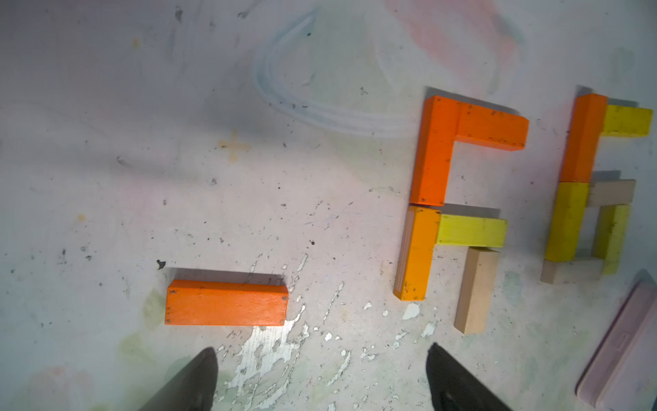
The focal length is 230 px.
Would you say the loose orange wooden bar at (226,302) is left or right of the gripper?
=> Left
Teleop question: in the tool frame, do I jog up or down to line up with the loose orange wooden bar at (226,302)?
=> Down
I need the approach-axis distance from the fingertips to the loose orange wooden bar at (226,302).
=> About 7.1 centimetres
